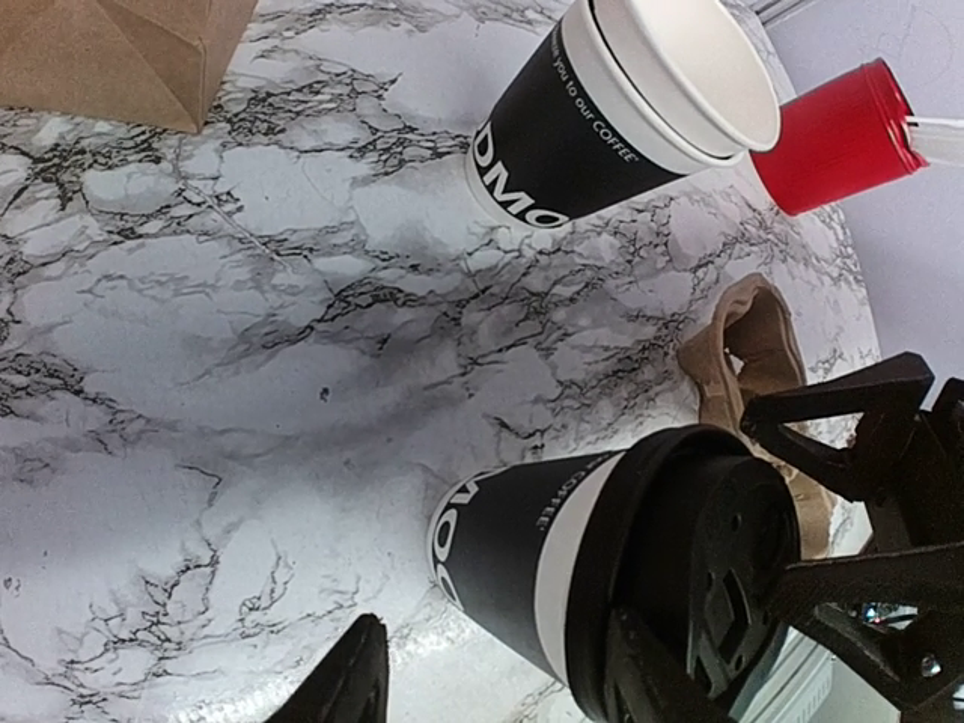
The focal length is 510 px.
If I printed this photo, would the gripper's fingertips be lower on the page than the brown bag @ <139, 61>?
Yes.
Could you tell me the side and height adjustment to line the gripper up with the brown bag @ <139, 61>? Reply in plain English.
The move is 12.2cm to the left and 13.3cm up.
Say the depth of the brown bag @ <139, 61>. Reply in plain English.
12.3cm.
